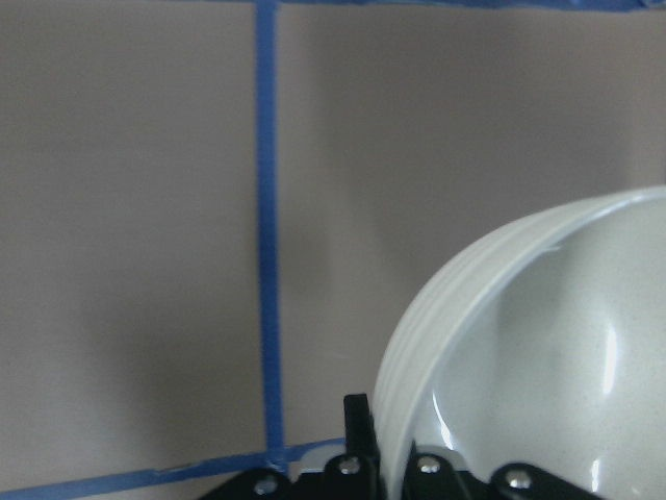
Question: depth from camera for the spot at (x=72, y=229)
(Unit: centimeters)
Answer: I'd estimate 22.7 centimeters.

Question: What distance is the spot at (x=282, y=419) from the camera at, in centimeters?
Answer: I'd say 26.6 centimeters.

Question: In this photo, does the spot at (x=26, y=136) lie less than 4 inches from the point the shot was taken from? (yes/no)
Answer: No.

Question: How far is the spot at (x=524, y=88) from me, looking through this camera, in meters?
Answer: The depth is 0.266 meters.

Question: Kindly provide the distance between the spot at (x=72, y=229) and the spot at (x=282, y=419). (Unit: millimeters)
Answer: The distance is about 145 millimeters.

